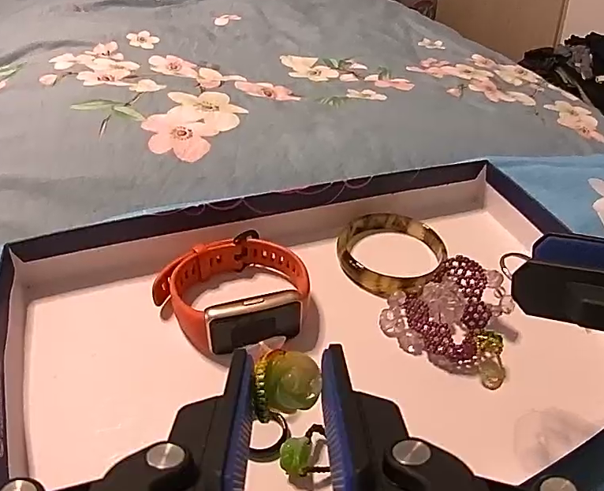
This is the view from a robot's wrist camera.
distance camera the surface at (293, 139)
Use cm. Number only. 50.6
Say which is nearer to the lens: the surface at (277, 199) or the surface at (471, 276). surface at (471, 276)
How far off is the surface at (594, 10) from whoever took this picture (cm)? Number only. 148.2
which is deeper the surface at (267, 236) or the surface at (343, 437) surface at (267, 236)
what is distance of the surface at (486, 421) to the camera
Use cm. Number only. 18.9
